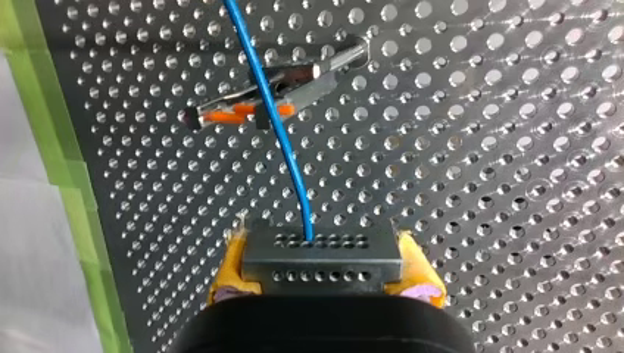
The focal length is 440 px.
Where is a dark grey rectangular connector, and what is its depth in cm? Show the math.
Pixel: (345, 264)
Edges: (245, 256), (401, 262)
Apparent size = sqrt((401 - 245)**2 + (262 - 256)**2) = 156 px
Actual size ~ 3.9 cm
Depth = focal length * actual size / apparent size = 440 * 3.9 / 156 = 11.0 cm
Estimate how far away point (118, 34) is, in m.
0.331
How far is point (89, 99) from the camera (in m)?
0.364
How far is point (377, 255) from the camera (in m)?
0.111
